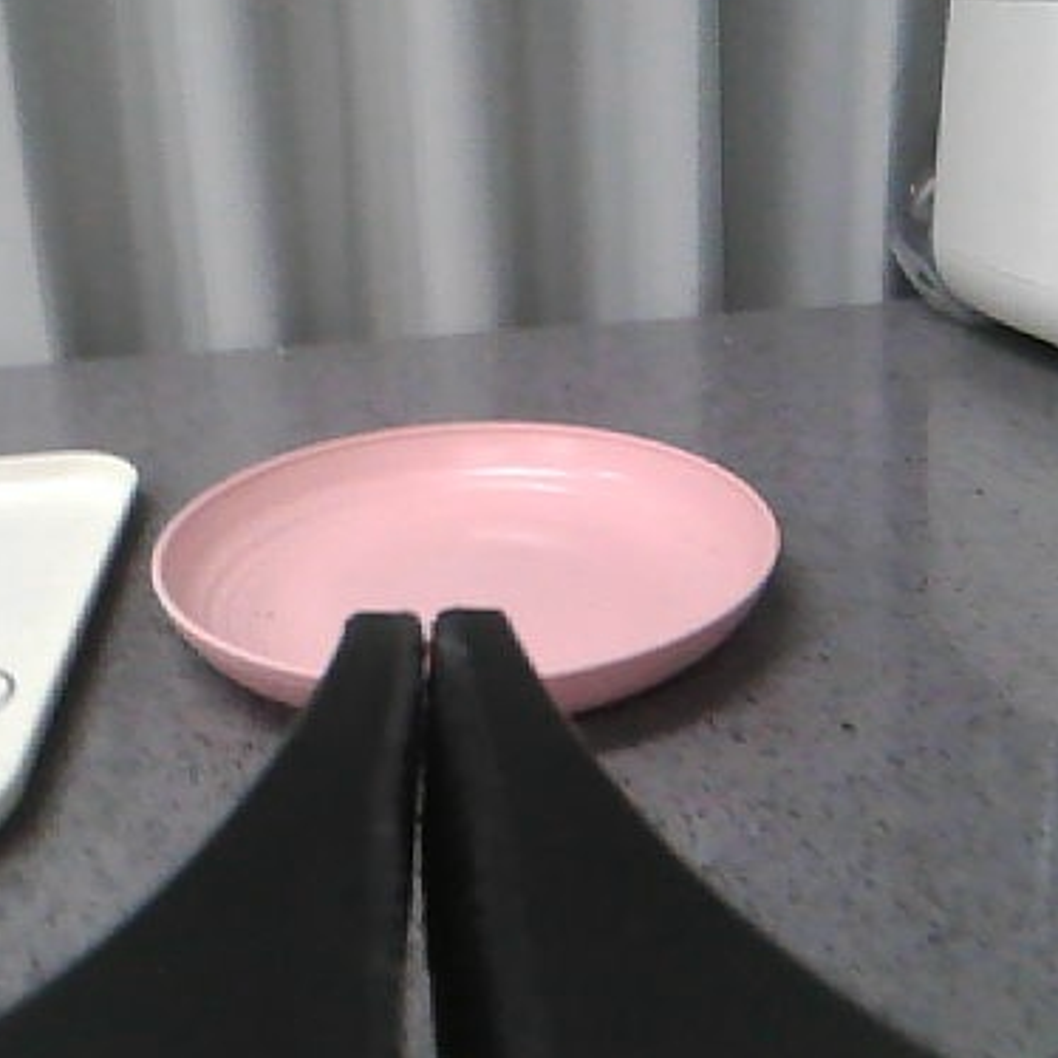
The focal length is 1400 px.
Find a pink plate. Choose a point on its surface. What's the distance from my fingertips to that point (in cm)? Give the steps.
Where the fingertips would meet: pixel (432, 716), depth ≈ 12.0 cm
Pink plate: pixel (473, 536), depth ≈ 50.1 cm
Forward = object depth - fingertip depth = 50.1 - 12.0 = 38.1 cm
Right of the fingertips ≈ 1.5 cm
Down from the fingertips ≈ 3.1 cm
Distance = sqrt(forward^2 + right^2 + down^2) = sqrt(38.1^2 + 1.5^2 + 3.1^2) = 38.3 cm
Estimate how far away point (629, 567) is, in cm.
46.5
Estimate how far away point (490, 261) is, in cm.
79.2
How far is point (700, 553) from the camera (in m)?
0.45
